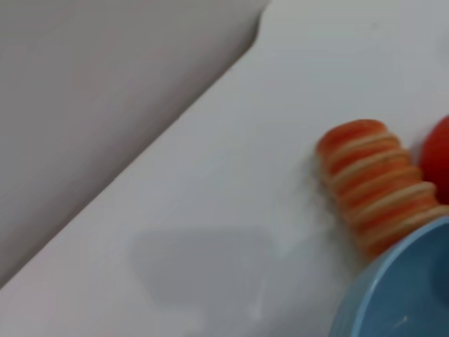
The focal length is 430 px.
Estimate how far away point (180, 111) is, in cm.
40.4
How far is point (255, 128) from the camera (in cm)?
35.6
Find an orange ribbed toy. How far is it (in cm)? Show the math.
Pixel: (372, 185)
Edge pixels: (335, 204), (411, 159)
Span in pixels = sqrt((411 - 335)^2 + (204 - 159)^2) = 88 px
Real span: about 5.9 cm
Depth = focal length * real span / span in pixels = 430 * 5.9 / 88 = 28.8 cm
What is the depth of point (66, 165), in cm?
33.3
